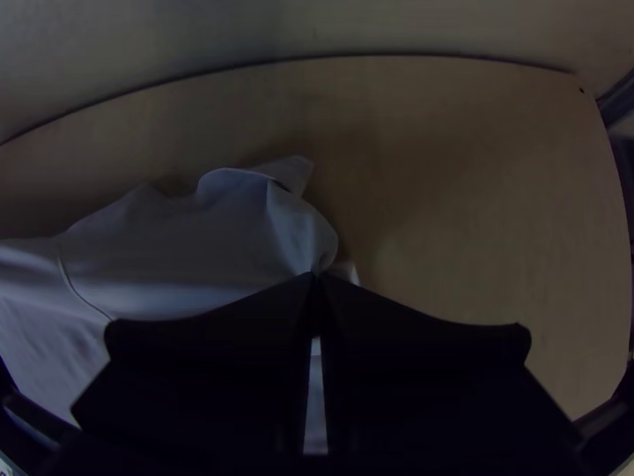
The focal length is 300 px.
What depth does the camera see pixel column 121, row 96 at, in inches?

8.7 inches

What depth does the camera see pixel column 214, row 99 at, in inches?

8.4 inches

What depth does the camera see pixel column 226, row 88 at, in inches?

8.4 inches

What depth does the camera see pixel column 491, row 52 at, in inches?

8.2 inches

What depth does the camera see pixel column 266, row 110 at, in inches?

8.3 inches

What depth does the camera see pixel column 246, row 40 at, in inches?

8.0 inches

